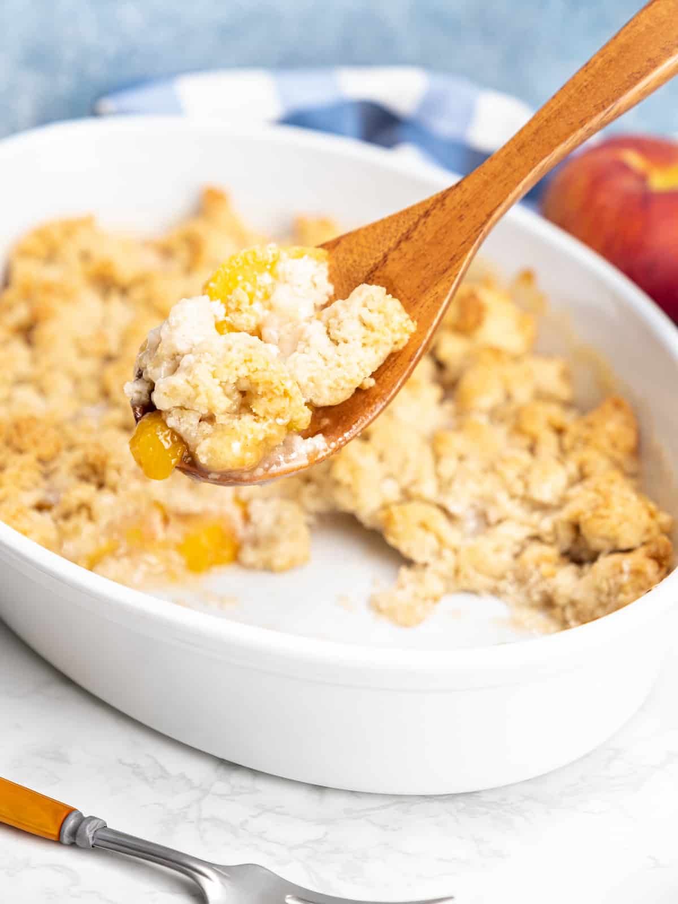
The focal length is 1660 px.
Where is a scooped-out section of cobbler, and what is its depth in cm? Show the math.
Location: (257, 364)
Endpoints: (133, 445), (379, 287)
Span in the image = √((379 - 133)² + (445 - 287)²) = 292 px
Physical span ≈ 8.2 cm
Depth = focal length · physical span / span in the image = 1660 · 8.2 / 292 = 46.6 cm
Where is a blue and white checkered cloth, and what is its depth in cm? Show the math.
Location: (344, 106)
Endpoints: (102, 99), (525, 120)
Span in the image = √((525 - 102)² + (120 - 99)²) = 424 px
Physical span ≈ 18.5 cm
Depth = focal length · physical span / span in the image = 1660 · 18.5 / 424 = 72.4 cm
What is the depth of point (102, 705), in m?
0.490
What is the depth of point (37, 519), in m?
0.507
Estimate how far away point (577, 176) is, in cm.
67.8
